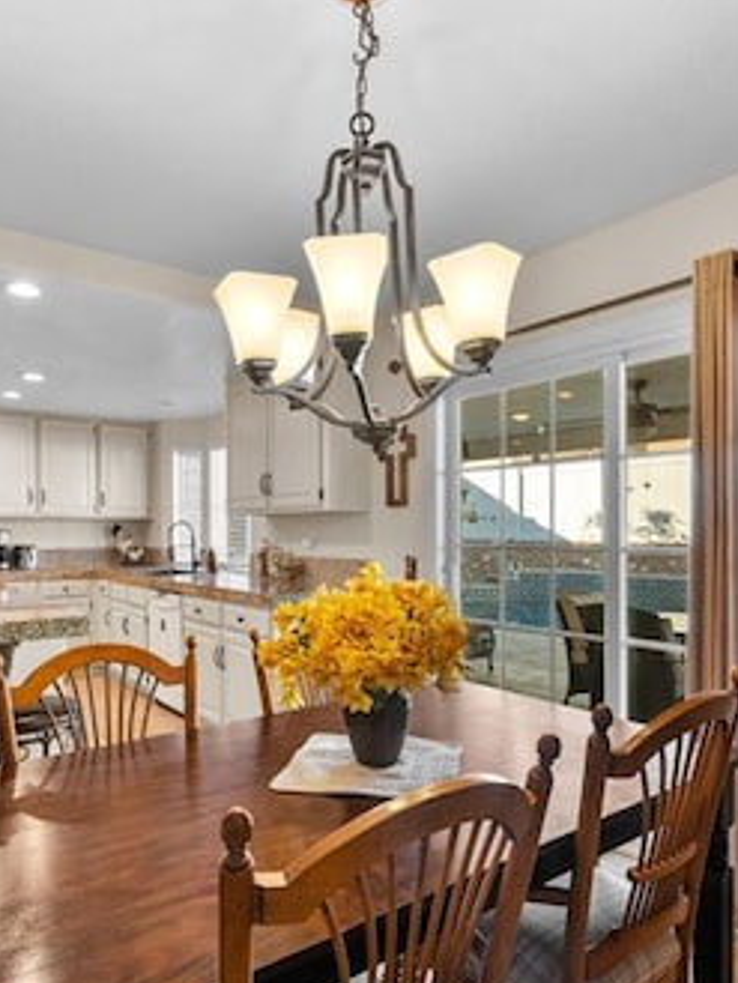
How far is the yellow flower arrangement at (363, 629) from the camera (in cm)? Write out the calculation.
Endpoints: (259, 643), (468, 642)
Actual size ≈ 40.0 cm
Apparent size = √((468 − 259)² + (643 − 642)²) = 209 px
Focal length ≈ 750 px
Distance = focal length × actual size / apparent size = 750 × 40.0 / 209 = 143.5 cm
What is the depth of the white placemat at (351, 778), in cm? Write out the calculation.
Endpoints: (285, 763), (462, 769)
Actual size ≈ 36.3 cm
Apparent size = √((462 − 285)² + (769 − 763)²) = 177 px
Distance = focal length × actual size / apparent size = 750 × 36.3 / 177 = 153.8 cm
